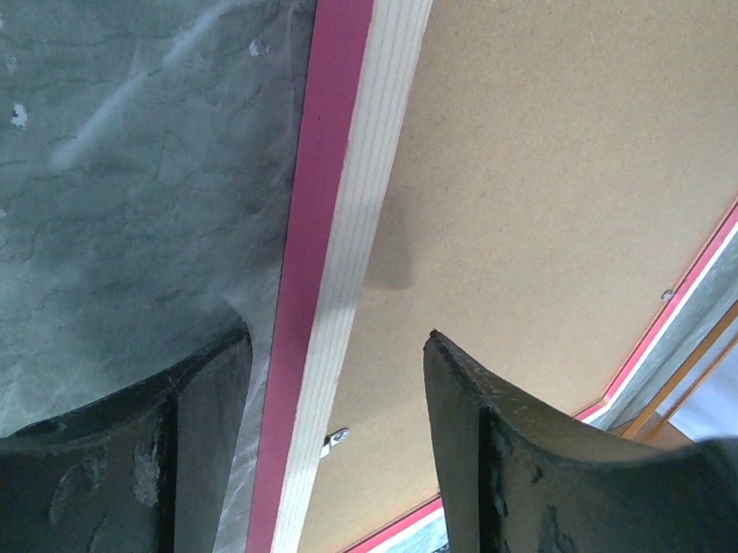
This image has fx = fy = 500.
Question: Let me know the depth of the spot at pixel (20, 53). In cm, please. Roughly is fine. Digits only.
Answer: 8

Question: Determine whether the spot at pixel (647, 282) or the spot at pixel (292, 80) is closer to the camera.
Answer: spot at pixel (292, 80)

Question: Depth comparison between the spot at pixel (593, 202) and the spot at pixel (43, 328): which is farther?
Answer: spot at pixel (593, 202)

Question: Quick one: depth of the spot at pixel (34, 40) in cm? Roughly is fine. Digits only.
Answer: 8

